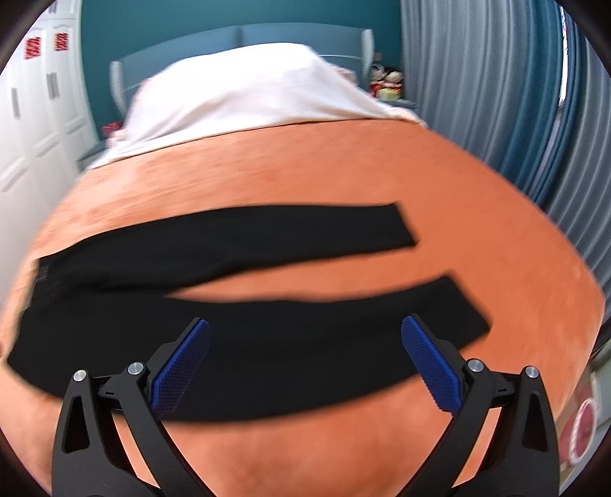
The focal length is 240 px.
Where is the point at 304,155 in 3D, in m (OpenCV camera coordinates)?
(0.000, -0.257, 0.622)

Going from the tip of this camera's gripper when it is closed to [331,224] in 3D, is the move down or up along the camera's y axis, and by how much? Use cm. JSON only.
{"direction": "up", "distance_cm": 7.7}

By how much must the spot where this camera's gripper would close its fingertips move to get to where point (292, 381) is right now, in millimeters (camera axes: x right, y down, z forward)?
(-14, 104, 90)

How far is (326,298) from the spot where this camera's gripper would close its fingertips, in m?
0.172

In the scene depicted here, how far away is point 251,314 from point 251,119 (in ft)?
2.647

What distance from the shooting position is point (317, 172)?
545 mm

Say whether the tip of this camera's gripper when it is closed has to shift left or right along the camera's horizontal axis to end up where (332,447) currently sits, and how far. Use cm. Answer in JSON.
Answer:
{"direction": "right", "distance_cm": 2.6}

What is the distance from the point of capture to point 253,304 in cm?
28.5

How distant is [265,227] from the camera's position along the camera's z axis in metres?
0.395

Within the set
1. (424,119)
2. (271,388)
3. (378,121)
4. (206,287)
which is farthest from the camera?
(424,119)

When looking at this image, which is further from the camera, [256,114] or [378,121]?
[378,121]

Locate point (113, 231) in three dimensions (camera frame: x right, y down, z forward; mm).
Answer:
(-428, -37, 397)

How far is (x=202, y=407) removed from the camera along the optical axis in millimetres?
191

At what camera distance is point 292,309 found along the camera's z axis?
0.278m

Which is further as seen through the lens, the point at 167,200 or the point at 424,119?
the point at 424,119

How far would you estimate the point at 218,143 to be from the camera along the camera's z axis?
0.726m

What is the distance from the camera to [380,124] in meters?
0.899

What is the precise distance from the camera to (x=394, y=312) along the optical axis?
10.61 inches

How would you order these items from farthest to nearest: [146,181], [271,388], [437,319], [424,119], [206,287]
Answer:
[424,119], [146,181], [206,287], [437,319], [271,388]

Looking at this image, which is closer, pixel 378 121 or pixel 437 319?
pixel 437 319

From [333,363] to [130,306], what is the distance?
0.951 feet

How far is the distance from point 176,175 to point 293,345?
56.9 cm

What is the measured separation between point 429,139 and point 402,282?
2.573 feet

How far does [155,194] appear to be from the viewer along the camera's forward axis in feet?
1.660

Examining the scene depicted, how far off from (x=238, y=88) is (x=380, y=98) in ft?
3.929

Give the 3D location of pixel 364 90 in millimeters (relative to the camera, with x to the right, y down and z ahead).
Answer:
(439, -1168, 1420)

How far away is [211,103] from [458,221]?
0.938m
